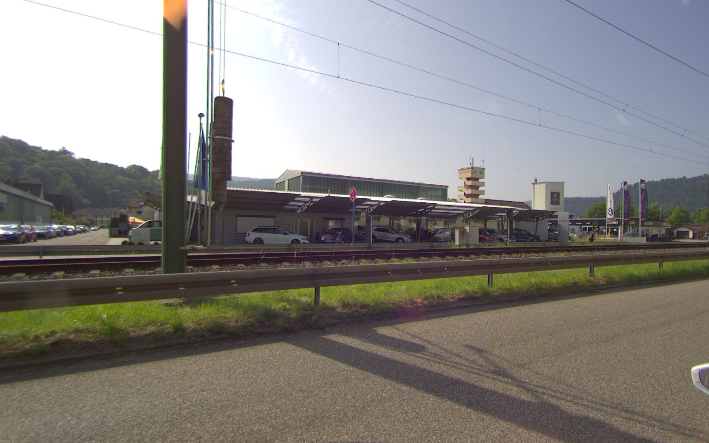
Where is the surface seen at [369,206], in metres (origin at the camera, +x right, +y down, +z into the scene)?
(1.09, -1.44, 31.11)

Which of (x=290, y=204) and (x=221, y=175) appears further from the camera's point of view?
(x=290, y=204)

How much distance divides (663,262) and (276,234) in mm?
21354

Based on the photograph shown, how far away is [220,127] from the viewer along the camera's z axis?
6950 millimetres

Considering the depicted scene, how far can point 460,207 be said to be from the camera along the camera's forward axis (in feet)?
121

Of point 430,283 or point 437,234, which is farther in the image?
point 437,234

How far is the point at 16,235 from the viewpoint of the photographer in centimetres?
2609

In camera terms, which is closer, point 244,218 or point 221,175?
point 221,175

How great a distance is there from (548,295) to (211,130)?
7.48 metres

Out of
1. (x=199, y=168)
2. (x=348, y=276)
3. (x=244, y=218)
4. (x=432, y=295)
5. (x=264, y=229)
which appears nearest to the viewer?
(x=348, y=276)

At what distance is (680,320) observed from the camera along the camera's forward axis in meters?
5.87

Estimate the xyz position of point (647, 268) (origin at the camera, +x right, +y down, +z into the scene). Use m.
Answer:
(8.56, 1.26, 10.74)

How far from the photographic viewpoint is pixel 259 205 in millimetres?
29025

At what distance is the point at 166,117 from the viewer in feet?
22.3

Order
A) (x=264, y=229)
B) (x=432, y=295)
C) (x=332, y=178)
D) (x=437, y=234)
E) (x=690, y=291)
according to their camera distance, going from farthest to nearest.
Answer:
1. (x=332, y=178)
2. (x=437, y=234)
3. (x=264, y=229)
4. (x=690, y=291)
5. (x=432, y=295)

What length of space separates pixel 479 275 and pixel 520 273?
1308 millimetres

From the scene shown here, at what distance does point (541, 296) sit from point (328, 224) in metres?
26.6

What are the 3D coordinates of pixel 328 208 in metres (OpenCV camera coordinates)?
(-2.52, -1.30, 32.13)

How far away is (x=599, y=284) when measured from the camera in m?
8.80

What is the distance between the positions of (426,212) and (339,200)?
11.8 meters

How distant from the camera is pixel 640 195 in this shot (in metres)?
53.2

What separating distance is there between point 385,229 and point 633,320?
26.3 metres

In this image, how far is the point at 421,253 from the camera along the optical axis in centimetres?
1313
